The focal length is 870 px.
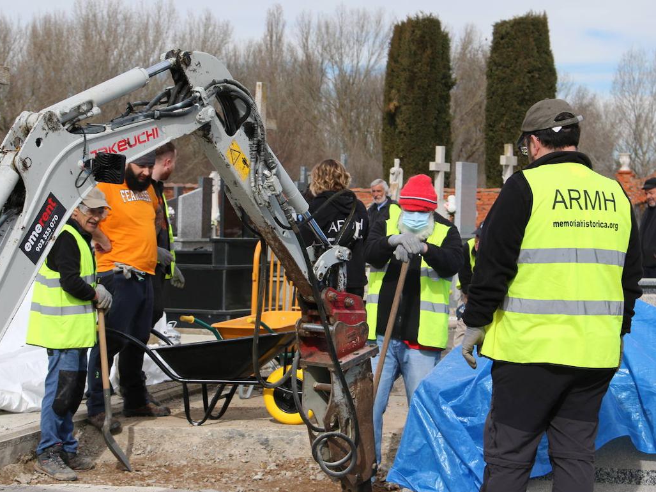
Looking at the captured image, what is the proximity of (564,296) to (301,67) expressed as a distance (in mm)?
38789

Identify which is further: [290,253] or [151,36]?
[151,36]

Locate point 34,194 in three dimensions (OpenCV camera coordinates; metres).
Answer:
(-0.94, -0.16, 2.77)

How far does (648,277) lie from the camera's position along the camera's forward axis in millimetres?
9915

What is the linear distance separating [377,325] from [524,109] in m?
29.3

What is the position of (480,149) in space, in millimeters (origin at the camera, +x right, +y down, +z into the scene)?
(7100, -4490, 40456)

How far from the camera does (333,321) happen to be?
4055 mm

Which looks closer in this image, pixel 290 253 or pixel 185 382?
pixel 290 253

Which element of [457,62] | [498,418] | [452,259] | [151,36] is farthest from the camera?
[457,62]

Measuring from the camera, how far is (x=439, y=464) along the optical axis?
4.39m

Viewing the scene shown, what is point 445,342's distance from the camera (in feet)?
16.0

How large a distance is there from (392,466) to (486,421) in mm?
1196

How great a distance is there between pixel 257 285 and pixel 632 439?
184 inches

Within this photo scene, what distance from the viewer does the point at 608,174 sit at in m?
40.9

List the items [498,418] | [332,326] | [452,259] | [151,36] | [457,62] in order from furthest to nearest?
[457,62], [151,36], [452,259], [332,326], [498,418]

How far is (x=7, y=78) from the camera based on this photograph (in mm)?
8584

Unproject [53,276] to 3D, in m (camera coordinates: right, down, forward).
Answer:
(-1.62, 0.18, 5.11)

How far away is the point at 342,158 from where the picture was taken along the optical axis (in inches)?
1409

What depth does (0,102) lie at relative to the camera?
28254 mm

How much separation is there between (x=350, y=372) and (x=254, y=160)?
3.65 feet

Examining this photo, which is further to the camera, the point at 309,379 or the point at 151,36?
the point at 151,36

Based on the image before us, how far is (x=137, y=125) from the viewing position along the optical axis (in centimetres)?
324

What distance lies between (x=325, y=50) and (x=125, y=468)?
124 ft
